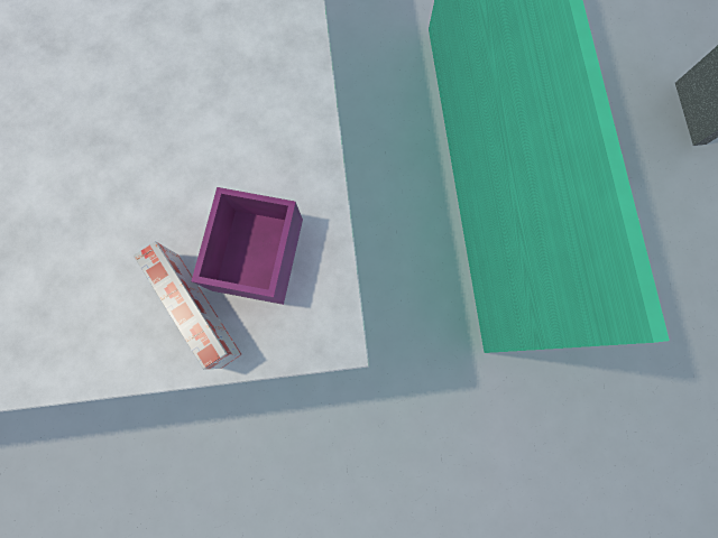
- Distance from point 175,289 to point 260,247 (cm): 15
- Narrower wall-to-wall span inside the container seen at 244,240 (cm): 10
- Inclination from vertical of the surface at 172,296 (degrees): 90
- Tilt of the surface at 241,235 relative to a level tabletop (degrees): 0
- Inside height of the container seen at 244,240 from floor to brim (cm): 8
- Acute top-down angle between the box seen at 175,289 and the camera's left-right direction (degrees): 55
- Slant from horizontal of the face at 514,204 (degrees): 90
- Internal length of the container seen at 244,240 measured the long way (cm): 13
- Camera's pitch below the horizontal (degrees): 78
